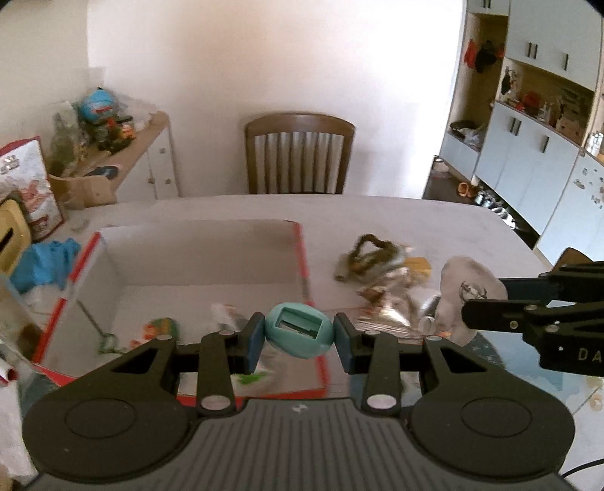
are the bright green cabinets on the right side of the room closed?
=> the cabinets on the right are actually white, not bright green, and their doors look closed.
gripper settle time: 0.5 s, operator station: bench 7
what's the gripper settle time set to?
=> 0.5 s
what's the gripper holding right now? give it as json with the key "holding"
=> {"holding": "small rounded teal gadget"}
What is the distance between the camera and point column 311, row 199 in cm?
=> Approximately 59 cm.
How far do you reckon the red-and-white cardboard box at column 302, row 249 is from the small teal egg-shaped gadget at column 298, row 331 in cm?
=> Approximately 17 cm.
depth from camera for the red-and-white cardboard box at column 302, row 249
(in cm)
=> Approximately 31 cm.
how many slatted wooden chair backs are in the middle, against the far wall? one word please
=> one
